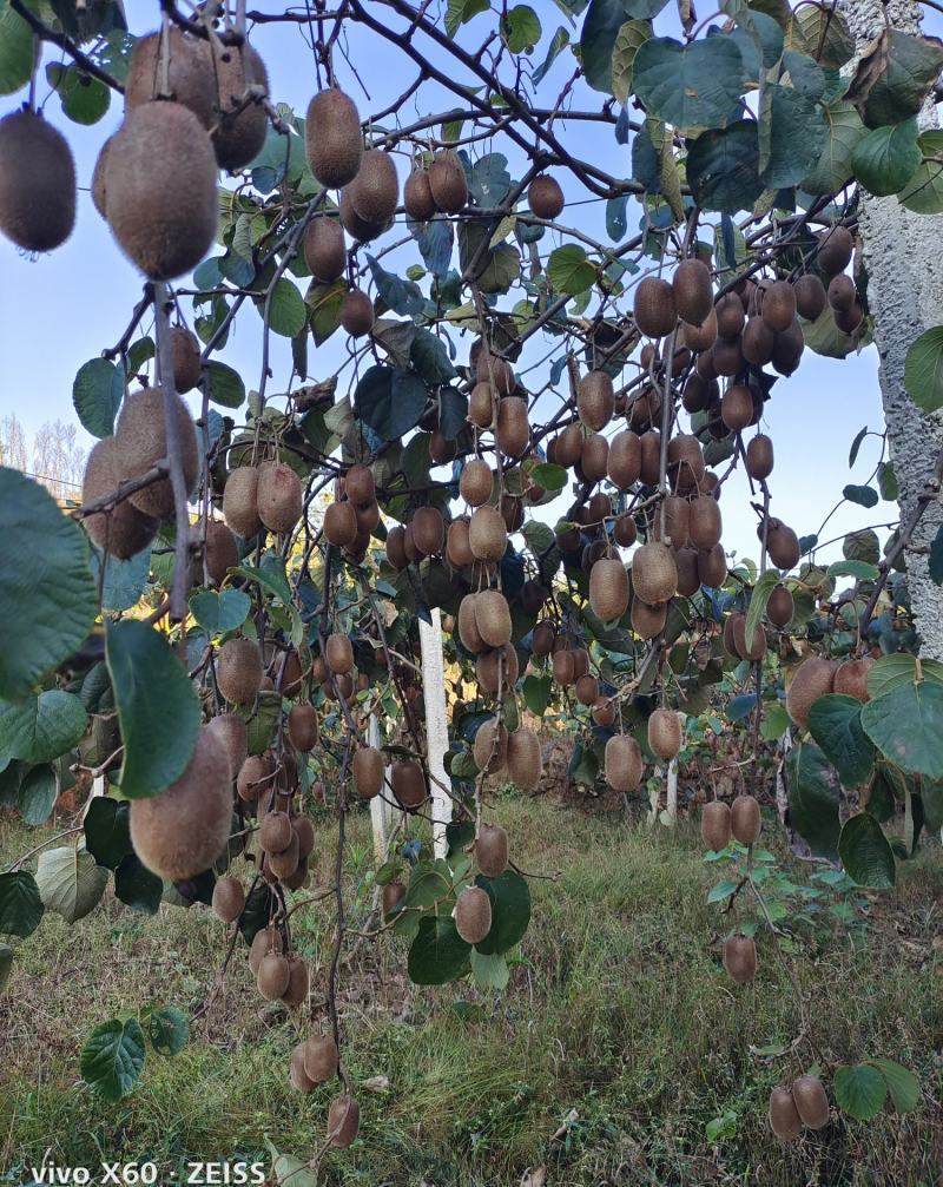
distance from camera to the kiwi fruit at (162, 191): 50.3 centimetres
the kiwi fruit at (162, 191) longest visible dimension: 7.5 centimetres
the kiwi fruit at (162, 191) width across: 4.5 centimetres
